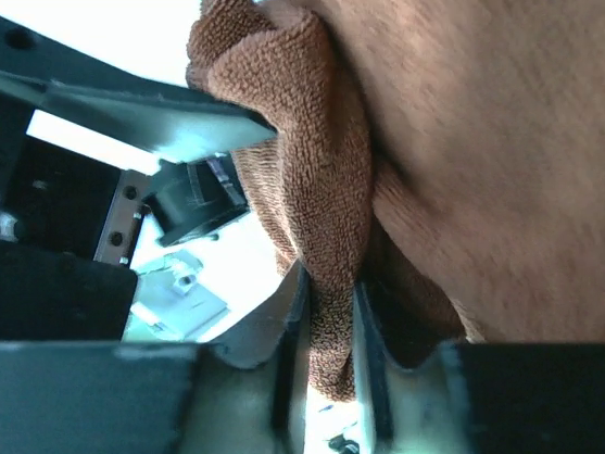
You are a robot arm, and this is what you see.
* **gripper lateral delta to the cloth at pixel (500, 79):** 28 millimeters right
